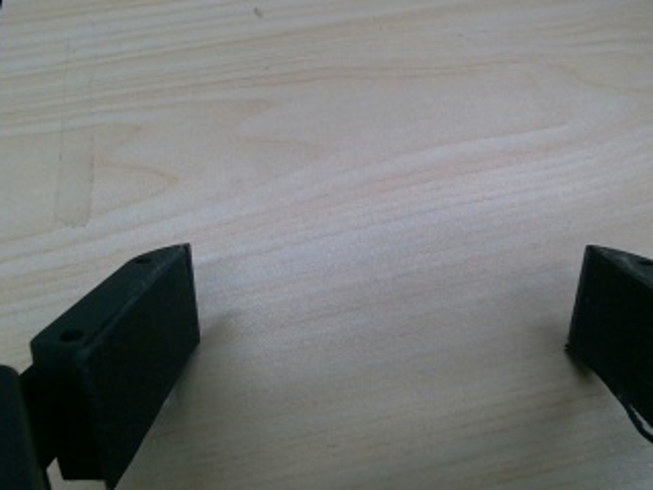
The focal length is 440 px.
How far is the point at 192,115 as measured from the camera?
138 millimetres

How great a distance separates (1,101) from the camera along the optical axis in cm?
14.6

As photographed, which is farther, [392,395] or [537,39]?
[537,39]

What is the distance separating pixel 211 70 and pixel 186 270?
8.7 centimetres

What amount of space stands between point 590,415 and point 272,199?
92 mm

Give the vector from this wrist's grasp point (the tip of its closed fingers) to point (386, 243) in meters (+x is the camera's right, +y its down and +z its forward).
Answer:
(0.001, -0.008, 0.001)

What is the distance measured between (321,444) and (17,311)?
81mm

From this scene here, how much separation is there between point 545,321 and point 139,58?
149 millimetres

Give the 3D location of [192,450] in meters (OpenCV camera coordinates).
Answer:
(-0.028, 0.043, 0.094)

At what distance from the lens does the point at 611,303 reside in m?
0.08

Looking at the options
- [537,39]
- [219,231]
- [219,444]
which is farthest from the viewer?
[537,39]

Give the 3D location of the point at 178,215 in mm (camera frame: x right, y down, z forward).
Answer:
(-40, -8, 121)

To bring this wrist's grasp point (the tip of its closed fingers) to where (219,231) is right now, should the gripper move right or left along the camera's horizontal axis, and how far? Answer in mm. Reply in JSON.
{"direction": "left", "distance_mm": 42}

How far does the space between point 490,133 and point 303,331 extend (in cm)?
7.9

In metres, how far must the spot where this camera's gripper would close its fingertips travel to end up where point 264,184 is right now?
0.04

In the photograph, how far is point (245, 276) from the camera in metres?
0.11

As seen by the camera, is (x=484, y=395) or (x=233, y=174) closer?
(x=484, y=395)

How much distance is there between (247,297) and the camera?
109 mm

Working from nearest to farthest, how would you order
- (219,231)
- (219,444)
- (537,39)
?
(219,444)
(219,231)
(537,39)

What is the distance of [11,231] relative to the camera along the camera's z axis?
122mm

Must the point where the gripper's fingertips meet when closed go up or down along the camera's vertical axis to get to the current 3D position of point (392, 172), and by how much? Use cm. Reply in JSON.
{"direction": "up", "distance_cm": 2.8}

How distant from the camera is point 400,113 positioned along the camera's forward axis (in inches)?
5.26

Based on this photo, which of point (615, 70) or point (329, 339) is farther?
point (615, 70)

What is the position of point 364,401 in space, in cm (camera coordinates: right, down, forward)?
(0.8, 3.4, 9.7)

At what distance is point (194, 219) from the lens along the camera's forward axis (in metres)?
0.12

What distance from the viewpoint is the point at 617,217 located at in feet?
0.37

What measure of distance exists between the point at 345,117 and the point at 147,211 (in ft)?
0.21
